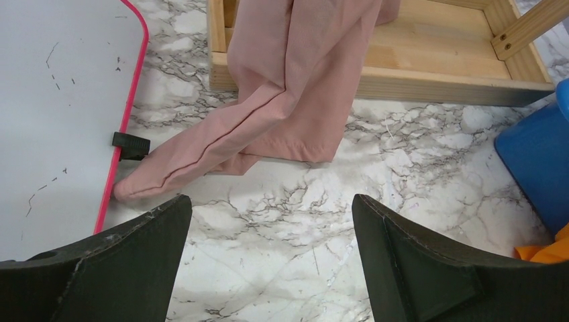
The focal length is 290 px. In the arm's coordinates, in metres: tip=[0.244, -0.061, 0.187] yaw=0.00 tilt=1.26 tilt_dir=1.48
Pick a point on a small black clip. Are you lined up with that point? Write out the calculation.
Small black clip: at (133, 144)
Spot straight below the gripper: (232, 242)
Error right in the picture ≈ -0.102 m
Error up in the picture ≈ 0.077 m
Picture right, in the arm's axes = (cos(yaw), sin(yaw)) = (cos(0.00), sin(0.00)) = (1.000, 0.000)
Picture up, in the arm's axes = (-sin(yaw), cos(yaw)) = (0.000, 1.000)
Move = error right × picture right + error up × picture up = -0.102 × (1.000, 0.000) + 0.077 × (0.000, 1.000) = (-0.102, 0.077) m
Goal = tip + move = (0.244, -0.061) + (-0.102, 0.077) = (0.142, 0.016) m
Distance to move = √((-0.102)² + 0.077²) = 0.128 m
Lined up (within 0.02 m)? 0.128 ≥ 0.02, so no
